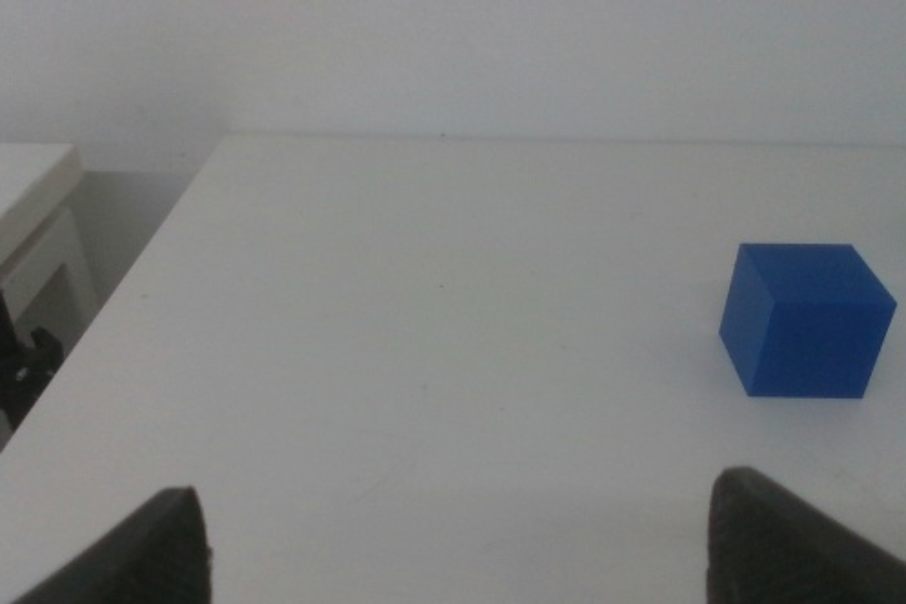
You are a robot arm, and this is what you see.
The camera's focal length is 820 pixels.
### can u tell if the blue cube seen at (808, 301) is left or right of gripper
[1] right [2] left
[1]

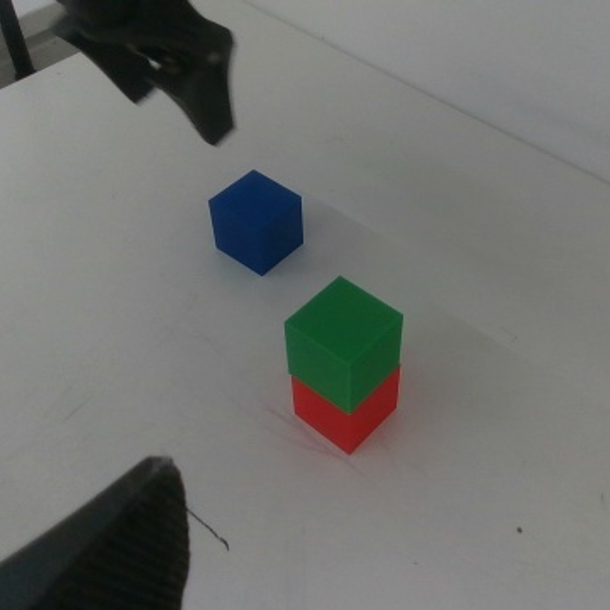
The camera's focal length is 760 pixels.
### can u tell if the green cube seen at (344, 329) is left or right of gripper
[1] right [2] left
[2]

